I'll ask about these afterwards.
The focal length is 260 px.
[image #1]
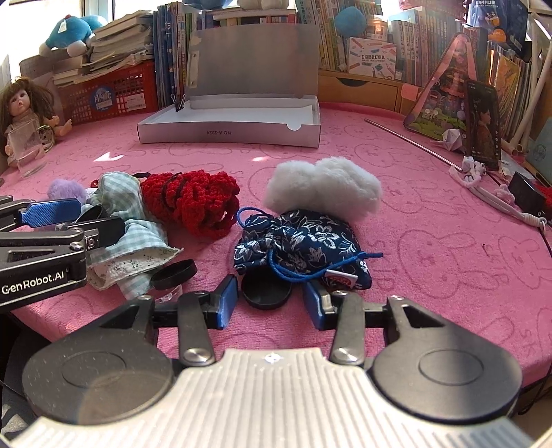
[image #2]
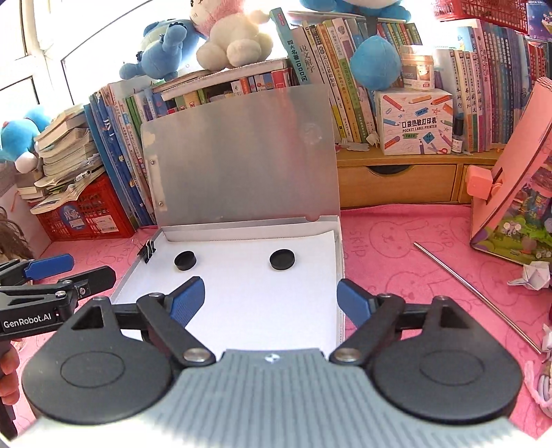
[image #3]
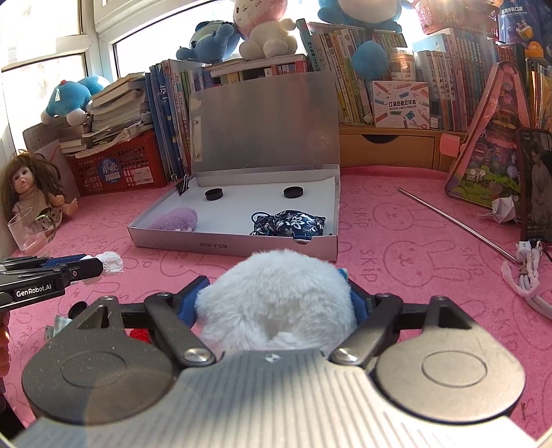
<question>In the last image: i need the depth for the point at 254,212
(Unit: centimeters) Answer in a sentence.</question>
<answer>I'd say 39.9 centimeters.</answer>
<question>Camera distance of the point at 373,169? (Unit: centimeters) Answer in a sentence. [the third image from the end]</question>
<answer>It's roughly 31.3 centimeters from the lens.</answer>
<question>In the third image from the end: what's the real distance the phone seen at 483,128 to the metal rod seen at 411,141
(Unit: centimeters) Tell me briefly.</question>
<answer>Around 15.1 centimeters.</answer>
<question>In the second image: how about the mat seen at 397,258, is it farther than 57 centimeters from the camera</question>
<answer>No</answer>
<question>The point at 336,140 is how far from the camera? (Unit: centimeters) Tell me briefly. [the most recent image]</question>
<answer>Roughly 44.4 centimeters from the viewpoint.</answer>
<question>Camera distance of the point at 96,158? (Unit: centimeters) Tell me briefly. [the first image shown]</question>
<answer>Roughly 35.0 centimeters from the viewpoint.</answer>
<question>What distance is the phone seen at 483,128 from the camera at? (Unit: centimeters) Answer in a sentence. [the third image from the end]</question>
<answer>It's 32.2 centimeters away.</answer>
